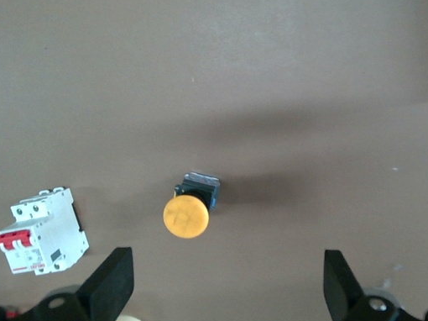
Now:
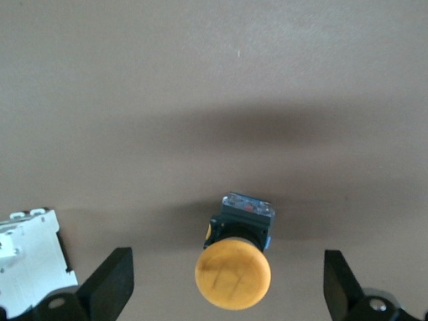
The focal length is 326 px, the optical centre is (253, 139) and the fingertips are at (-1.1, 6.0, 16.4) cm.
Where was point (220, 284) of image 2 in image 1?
[178, 221]
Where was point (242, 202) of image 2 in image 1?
[198, 178]
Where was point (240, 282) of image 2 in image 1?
[190, 220]
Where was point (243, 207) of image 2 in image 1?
[198, 180]
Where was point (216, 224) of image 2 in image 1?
[179, 190]
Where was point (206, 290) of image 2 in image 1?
[170, 226]
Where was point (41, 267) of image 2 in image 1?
[63, 226]
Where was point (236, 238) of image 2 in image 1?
[188, 195]
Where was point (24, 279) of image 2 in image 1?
[54, 232]
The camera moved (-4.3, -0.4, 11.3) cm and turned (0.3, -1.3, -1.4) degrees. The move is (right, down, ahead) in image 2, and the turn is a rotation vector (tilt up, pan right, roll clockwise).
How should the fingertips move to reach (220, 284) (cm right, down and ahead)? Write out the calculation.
Same point in image 1: (178, 221)
Lens distortion: small
With the camera's turn undone = (178, 221) rotated by (-0.3, 1.3, 1.4) degrees = (184, 221)
Shift in y = 221 - 284 = -63 px
Pixels from centre = 221 - 139 = 82 px
Depth = (focal length · move down - pixels from centre · move ahead) / shift = (326 · (-0.4) - 82 · 11.3) / (-63) = (-130.4 - 926.6) / (-63) = -1057 / (-63) = 16.8 cm
Right of the camera = (x - centre x) · depth / focal length = (220 - 253) · 16.8 / 326 = -1.7 cm
Down from the camera = (y - centre y) · depth / focal length = (284 - 139) · 16.8 / 326 = 7.5 cm
Offset = (right, down, depth) - fingertips = (-1.7, 7.5, 16.8) - (-1.1, 6.0, 16.4) = (-0.6, 1.5, 0.4) cm
Between the fingers? maybe
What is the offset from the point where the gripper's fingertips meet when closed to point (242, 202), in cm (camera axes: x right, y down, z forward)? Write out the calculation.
Same point in image 1: (198, 178)
Lens distortion: small
With the camera's turn undone = (198, 178) rotated by (-0.3, 1.3, 1.4) degrees = (205, 178)
Shift in x = 205 - 242 = -37 px
Pixels from centre = 205 - 253 = -48 px
Depth = (focal length · move right - pixels from centre · move ahead) / shift = (326 · (-4.3) - (-48) · 11.3) / (-37) = (-1401.8 - (-542.4)) / (-37) = -859.4 / (-37) = 23.2 cm
Right of the camera = (x - centre x) · depth / focal length = (242 - 253) · 23.2 / 326 = -0.8 cm
Down from the camera = (y - centre y) · depth / focal length = (202 - 139) · 23.2 / 326 = 4.5 cm
Offset = (right, down, depth) - fingertips = (-0.8, 4.5, 23.2) - (-1.1, 6.0, 16.4) = (0.3, -1.5, 6.8) cm
Between the fingers? no
